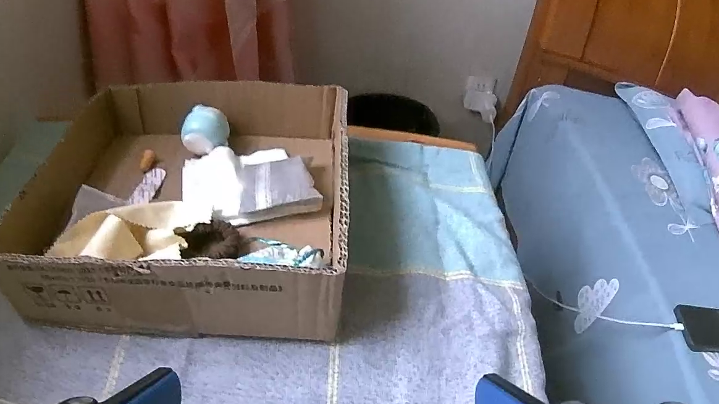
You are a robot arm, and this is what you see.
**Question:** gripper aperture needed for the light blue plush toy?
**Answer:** About 1.8 inches

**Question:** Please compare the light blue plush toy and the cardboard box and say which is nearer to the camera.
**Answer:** The cardboard box

